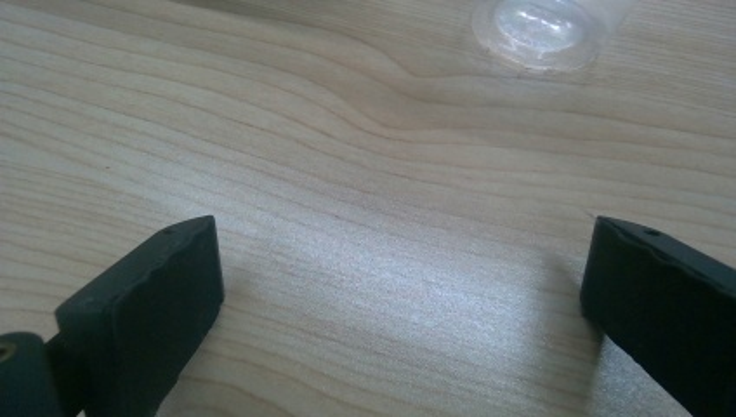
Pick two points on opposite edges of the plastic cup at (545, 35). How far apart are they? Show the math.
Actual size ≈ 5.0 cm
Opposite edges: (476, 35), (610, 35)
Size in pixels = 610 − 476 = 134 px
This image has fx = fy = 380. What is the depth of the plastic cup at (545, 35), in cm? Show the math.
Depth = focal length × actual size ÷ size in pixels = 380 × 5.0 ÷ 134 = 14.2 cm
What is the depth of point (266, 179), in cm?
11.4
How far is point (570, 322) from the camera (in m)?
0.094
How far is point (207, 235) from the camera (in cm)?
7.7
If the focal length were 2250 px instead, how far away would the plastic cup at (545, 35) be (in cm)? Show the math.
Depth = focal length × actual size ÷ size in pixels = 2250 × 5.0 ÷ 134 = 84.0 cm
